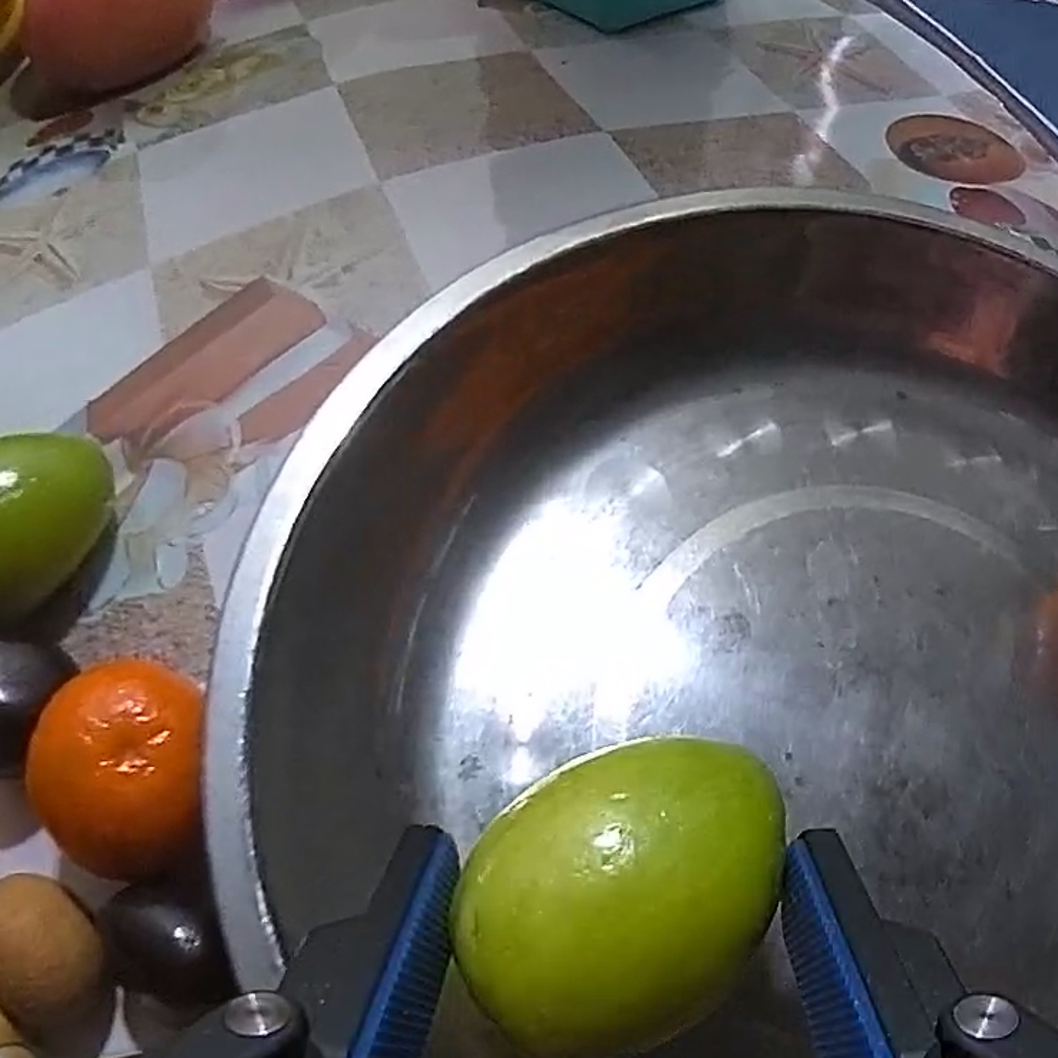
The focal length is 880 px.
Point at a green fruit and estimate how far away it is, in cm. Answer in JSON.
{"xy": [614, 903], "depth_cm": 9.8}
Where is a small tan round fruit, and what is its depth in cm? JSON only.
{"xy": [33, 942], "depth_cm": 11.5}
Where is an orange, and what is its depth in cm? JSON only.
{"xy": [112, 786], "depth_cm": 11.8}
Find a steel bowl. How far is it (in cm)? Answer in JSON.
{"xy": [782, 476], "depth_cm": 18.6}
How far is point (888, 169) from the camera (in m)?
0.236
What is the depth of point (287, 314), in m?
0.195
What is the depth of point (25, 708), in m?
0.133
